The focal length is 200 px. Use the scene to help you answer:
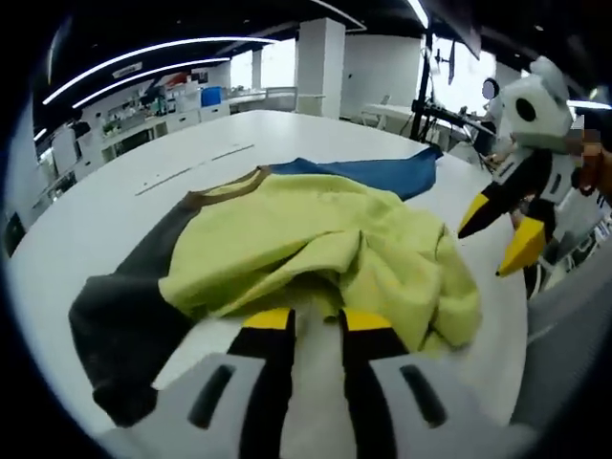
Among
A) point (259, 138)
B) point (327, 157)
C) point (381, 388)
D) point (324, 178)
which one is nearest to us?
point (381, 388)

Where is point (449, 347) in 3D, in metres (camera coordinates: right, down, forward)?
(0.102, 0.092, 0.106)

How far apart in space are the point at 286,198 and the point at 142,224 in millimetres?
209

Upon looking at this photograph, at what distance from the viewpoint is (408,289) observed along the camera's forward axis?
11.0cm

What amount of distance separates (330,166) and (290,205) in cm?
13.5

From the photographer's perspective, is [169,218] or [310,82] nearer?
[169,218]

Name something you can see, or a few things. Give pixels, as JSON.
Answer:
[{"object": "worktop", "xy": [124, 182]}]

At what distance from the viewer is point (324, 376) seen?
0.324ft

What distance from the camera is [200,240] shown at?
0.18 metres

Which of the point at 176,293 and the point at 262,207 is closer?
the point at 176,293

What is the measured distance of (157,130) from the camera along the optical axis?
5.872ft

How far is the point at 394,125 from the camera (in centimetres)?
199.1

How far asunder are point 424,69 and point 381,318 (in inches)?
36.96

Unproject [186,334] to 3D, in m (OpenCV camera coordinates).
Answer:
(-0.094, 0.080, 0.111)

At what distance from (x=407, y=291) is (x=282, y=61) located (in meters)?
6.27

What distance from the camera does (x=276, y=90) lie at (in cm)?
229.9

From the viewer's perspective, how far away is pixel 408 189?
0.29 metres

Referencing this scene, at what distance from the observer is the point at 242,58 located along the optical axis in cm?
471.2
